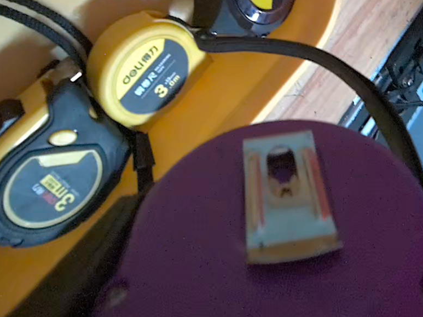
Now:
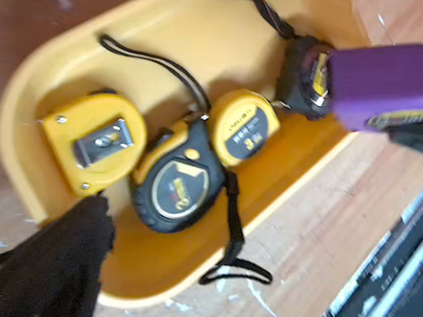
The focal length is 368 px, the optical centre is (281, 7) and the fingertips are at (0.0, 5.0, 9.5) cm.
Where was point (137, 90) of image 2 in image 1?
out of view
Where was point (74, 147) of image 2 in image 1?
out of view
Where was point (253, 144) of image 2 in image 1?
[168, 89]
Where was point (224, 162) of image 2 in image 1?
[125, 124]
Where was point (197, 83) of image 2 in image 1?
[58, 15]
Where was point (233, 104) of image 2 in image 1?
[126, 44]
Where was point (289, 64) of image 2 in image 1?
out of view
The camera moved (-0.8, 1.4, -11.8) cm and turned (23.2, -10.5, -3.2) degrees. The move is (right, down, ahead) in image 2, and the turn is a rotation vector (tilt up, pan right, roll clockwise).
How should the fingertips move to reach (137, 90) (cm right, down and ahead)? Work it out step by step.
Match in image 1: out of view, so can't triangulate
Depth ≈ 28.1 cm
Right of the camera ≈ -11.1 cm
Down from the camera ≈ 5.9 cm
From the fingertips = (right, down, depth) - fingertips = (-11.1, 5.9, 28.1) - (0.0, 5.0, 9.5) = (-11.1, 0.9, 18.6) cm
Between the fingers? no
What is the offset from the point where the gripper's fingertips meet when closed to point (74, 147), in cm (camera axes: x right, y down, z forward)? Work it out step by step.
Match in image 1: out of view, so can't triangulate
Depth ≈ 23.2 cm
Right of the camera ≈ -13.1 cm
Down from the camera ≈ 8.2 cm
From the fingertips = (right, down, depth) - fingertips = (-13.1, 8.2, 23.2) - (0.0, 5.0, 9.5) = (-13.1, 3.2, 13.7) cm
Between the fingers? no
